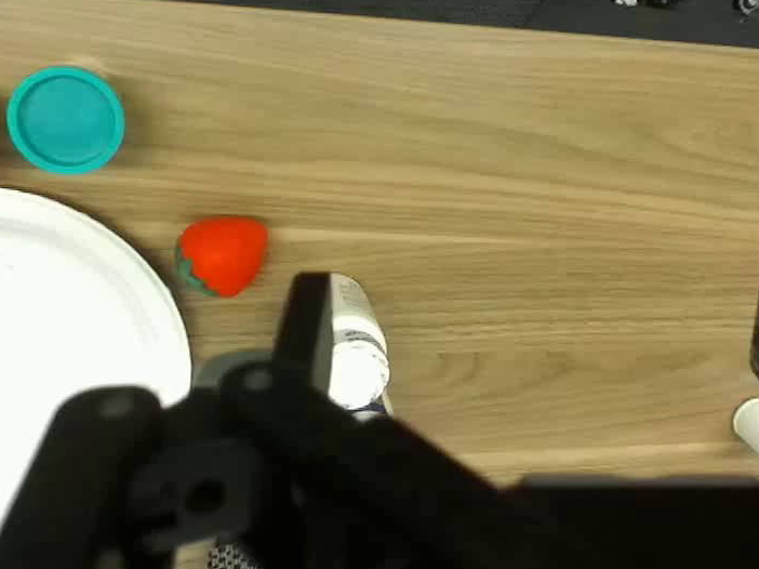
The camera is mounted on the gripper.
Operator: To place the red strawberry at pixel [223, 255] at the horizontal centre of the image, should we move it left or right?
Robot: right
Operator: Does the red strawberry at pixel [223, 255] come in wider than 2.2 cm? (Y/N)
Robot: Y
